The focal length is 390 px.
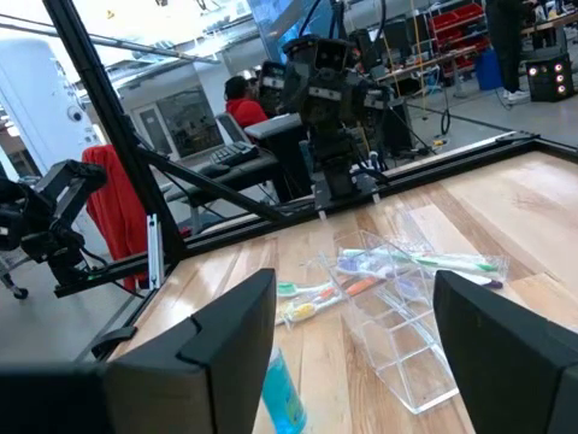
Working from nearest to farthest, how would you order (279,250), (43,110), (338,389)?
(338,389)
(279,250)
(43,110)

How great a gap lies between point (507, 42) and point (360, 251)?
5.349 m

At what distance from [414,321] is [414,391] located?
0.088 meters

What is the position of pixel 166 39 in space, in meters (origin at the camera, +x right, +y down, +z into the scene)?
(-1.499, -2.193, 4.943)

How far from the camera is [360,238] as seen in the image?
0.610 meters

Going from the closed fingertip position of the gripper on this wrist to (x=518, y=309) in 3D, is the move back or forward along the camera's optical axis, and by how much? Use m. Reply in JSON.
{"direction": "back", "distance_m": 0.032}

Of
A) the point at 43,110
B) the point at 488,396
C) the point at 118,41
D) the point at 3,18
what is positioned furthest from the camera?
the point at 118,41

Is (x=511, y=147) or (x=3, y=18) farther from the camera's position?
(x=3, y=18)

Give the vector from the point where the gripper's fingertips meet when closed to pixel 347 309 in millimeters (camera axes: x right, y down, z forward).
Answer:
(48, 86, 334)

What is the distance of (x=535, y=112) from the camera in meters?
4.134

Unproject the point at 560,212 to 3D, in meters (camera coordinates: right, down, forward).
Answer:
(0.343, -0.005, 0.467)

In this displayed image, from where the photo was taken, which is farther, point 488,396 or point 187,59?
point 187,59

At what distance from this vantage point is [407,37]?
5393mm

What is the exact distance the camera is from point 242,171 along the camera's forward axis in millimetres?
1205

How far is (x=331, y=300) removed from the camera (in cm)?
46.1

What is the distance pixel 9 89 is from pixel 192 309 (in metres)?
3.133

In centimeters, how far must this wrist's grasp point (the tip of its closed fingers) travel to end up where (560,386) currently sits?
5.7

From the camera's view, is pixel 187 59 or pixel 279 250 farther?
pixel 187 59

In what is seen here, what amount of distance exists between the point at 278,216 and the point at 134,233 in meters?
1.225

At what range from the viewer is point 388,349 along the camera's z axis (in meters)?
0.357

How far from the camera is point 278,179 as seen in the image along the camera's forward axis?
1.264m

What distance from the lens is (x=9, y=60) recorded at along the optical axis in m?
2.866

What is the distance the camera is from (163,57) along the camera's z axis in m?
4.998

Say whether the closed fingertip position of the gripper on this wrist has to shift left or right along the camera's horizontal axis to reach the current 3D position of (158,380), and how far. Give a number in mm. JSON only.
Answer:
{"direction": "left", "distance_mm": 34}

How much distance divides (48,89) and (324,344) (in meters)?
3.393

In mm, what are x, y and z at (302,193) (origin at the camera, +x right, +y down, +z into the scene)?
(47, -76, 1268)

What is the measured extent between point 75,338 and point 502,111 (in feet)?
16.343
